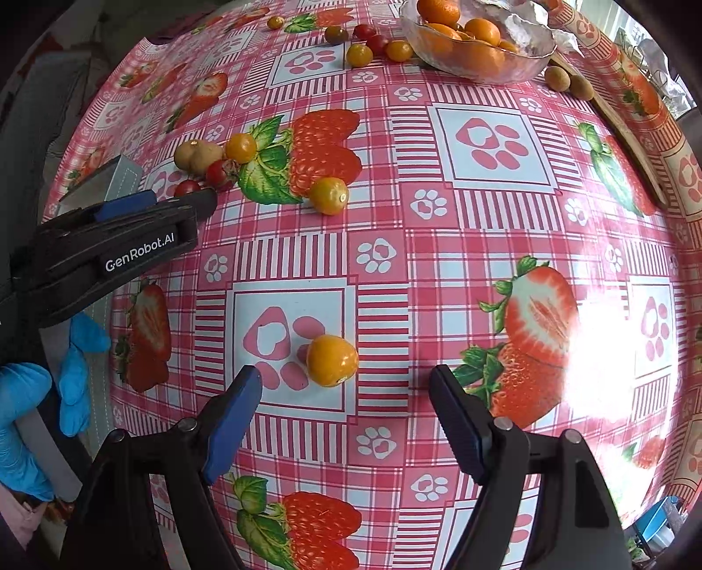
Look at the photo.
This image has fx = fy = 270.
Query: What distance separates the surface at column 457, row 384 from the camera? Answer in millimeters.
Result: I'd estimate 93 mm.
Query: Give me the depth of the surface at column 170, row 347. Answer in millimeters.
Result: Maybe 155 mm.
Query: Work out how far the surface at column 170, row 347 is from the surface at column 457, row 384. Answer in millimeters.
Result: Roughly 172 mm.
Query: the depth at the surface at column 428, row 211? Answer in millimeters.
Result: Maybe 132 mm.
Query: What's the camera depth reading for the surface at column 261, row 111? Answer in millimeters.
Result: Depth: 170 mm.
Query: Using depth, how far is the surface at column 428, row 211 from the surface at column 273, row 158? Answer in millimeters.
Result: It comes to 105 mm.
